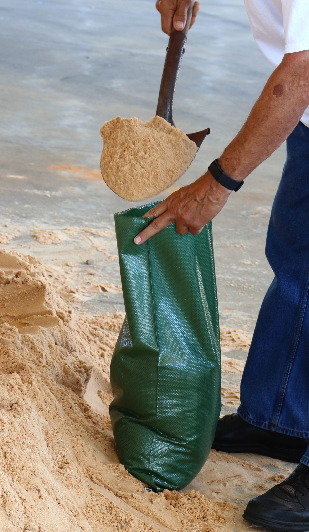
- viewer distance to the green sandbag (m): 1.5
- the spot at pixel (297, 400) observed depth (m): 1.7
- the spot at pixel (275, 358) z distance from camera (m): 1.8
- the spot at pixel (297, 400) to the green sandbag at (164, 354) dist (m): 0.4
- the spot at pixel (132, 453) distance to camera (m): 1.6
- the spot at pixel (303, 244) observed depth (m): 1.7
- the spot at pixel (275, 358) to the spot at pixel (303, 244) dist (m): 0.3
